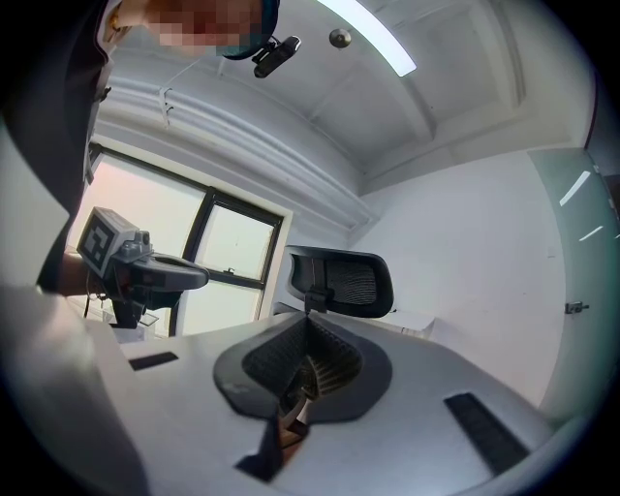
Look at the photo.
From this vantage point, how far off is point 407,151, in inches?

It's 68.7in away.

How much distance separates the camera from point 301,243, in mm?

Point 301,243 sits about 1757mm away.

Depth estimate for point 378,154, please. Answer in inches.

Estimated at 83.6in.

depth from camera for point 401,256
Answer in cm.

It's roughly 147.8cm from the lens.

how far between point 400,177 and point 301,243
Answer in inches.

Around 65.2in.

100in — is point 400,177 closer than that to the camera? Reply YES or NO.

YES

